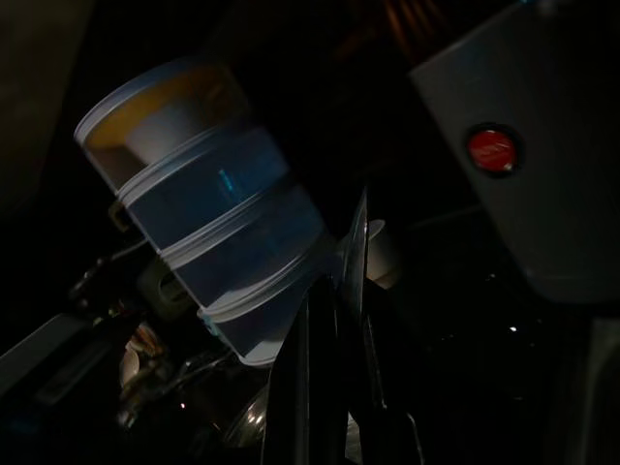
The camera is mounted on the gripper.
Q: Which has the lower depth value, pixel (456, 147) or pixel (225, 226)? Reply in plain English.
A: Pixel (456, 147) and pixel (225, 226) differ in depth, and the closer of them is pixel (456, 147).
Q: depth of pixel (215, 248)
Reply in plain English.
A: The estimated depth of pixel (215, 248) from the camera is 540 mm.
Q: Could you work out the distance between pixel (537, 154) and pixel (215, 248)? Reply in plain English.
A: The real-world distance between pixel (537, 154) and pixel (215, 248) is approximately 399 mm.
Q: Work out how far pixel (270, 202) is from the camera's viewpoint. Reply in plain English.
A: Along the camera's viewing axis, pixel (270, 202) is 559 mm out.
